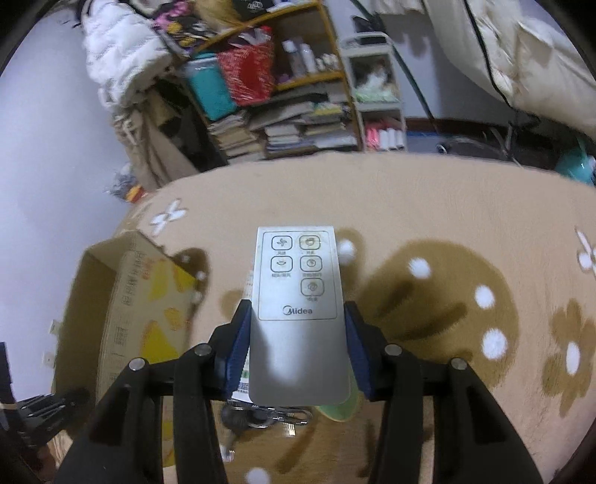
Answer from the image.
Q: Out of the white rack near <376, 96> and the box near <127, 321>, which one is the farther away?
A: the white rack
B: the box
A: A: the white rack
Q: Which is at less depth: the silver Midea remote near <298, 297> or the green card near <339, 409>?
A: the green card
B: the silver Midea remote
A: B: the silver Midea remote
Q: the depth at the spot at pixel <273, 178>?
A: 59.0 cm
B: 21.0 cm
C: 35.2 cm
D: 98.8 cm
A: C: 35.2 cm
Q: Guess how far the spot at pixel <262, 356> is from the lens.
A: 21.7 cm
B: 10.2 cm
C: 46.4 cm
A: B: 10.2 cm
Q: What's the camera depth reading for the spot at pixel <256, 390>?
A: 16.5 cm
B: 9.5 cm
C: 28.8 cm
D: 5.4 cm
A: B: 9.5 cm
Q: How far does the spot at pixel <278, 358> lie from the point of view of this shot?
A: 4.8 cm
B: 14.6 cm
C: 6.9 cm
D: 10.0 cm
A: D: 10.0 cm
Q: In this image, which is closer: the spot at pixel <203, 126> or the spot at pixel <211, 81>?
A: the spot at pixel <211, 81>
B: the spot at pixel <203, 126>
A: A: the spot at pixel <211, 81>
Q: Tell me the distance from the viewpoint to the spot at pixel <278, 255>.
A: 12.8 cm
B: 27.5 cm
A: A: 12.8 cm
